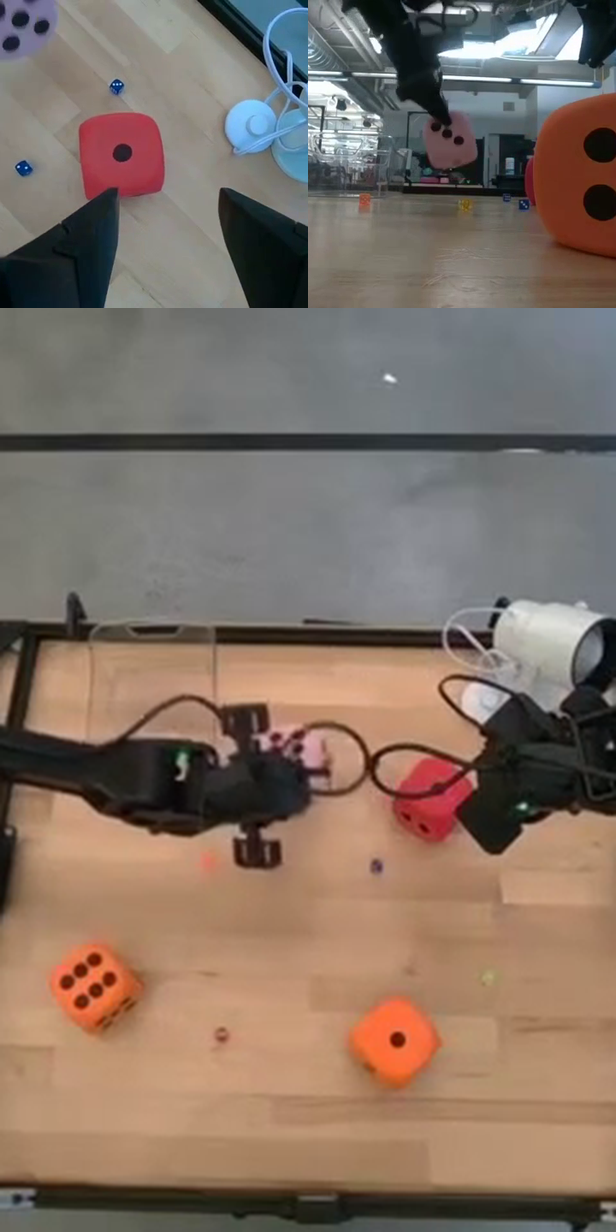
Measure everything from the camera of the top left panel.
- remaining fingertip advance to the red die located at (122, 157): 5.7 in.
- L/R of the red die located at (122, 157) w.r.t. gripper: Left.
